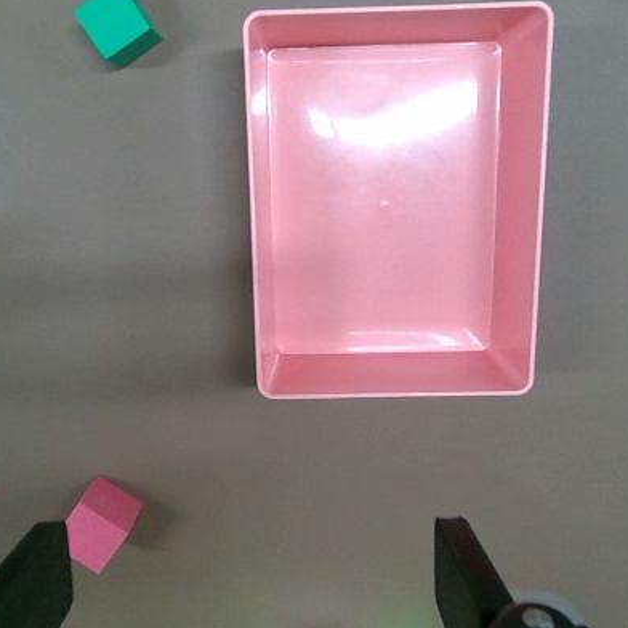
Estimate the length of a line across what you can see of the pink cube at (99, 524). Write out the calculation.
Real span ≈ 6.1 cm
Edge pixels: (74, 508), (124, 541)
Apparent span = √((124 − 74)² + (541 − 508)²) = 60 px
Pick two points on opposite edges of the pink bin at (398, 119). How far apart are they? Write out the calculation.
Real span ≈ 32.4 cm
Edge pixels: (397, 7), (407, 394)
Apparent span = √((407 − 397)² + (394 − 7)²) = 387 px
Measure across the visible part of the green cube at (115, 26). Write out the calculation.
Real span ≈ 5.1 cm
Edge pixels: (93, 42), (141, 9)
Apparent span = √((141 − 93)² + (42 − 9)²) = 58 px
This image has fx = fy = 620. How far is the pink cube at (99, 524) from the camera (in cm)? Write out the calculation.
Depth = focal length × real span / apparent span = 620 × 6.1 / 60 = 63.0 cm
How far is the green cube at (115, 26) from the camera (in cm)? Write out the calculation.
Depth = focal length × real span / apparent span = 620 × 5.1 / 58 = 54.5 cm
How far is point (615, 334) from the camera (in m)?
0.626
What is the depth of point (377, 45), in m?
0.569
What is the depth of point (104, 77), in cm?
58.7
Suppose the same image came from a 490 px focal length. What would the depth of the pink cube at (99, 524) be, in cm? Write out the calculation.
Depth = focal length × real span / apparent span = 490 × 6.1 / 60 = 49.8 cm
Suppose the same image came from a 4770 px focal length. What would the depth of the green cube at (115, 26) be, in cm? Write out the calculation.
Depth = focal length × real span / apparent span = 4770 × 5.1 / 58 = 419.4 cm
